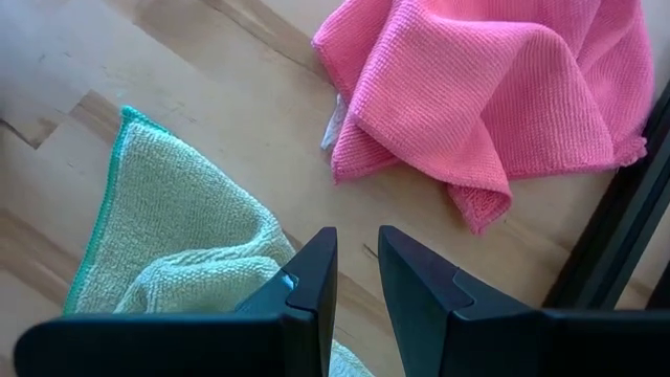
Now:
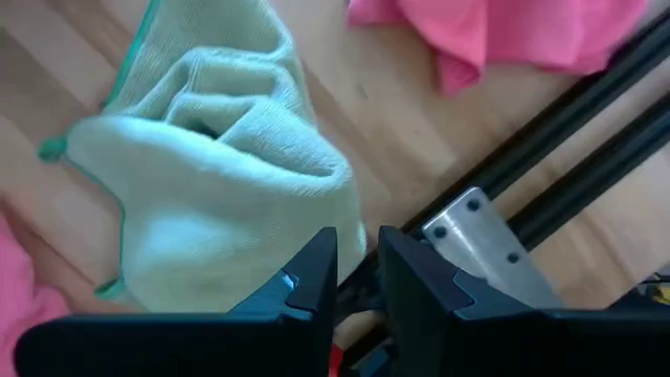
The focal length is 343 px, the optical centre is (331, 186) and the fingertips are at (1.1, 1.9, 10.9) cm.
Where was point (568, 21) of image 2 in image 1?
[586, 115]
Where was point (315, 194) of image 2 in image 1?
out of view
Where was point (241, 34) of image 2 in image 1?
[209, 227]
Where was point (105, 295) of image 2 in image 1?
out of view
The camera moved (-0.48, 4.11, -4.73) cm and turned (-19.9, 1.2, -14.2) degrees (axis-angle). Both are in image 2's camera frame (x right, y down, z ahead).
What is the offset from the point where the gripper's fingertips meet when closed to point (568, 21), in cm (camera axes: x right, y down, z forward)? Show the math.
Match in image 1: (586, 115)
Lens distortion: small
Corrected for the turn = (586, 115) rotated by (19.9, -1.2, 14.2) degrees = (627, 55)
Disparity in x = 627 - 568 = 59 px
Pixels from centre = 627 - 331 = 296 px
Depth = (focal length * move right - pixels from centre * move ahead) / disparity = (343 * (-0.48) - 296 * (-4.73)) / 59 = (-164.64 - (-1400.08)) / 59 = 1235.44 / 59 = 20.9 cm
Right of the camera: about 14.7 cm
Down from the camera: about -10.3 cm
Offset = (right, down, depth) - fingertips = (14.7, -10.3, 20.9) - (1.1, 1.9, 10.9) = (13.6, -12.2, 10.0) cm
Between the fingers? no
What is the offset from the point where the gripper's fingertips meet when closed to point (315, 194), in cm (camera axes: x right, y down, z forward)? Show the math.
Match in image 1: out of view, so can't triangulate
Depth: about 15.3 cm
Right of the camera = (x - centre x) * depth / focal length = (315 - 331) * 15.3 / 343 = -0.7 cm
Down from the camera = (y - centre y) * depth / focal length = (194 - 186) * 15.3 / 343 = 0.4 cm
Offset = (right, down, depth) - fingertips = (-0.7, 0.4, 15.3) - (1.1, 1.9, 10.9) = (-1.8, -1.5, 4.4) cm
Between the fingers? no
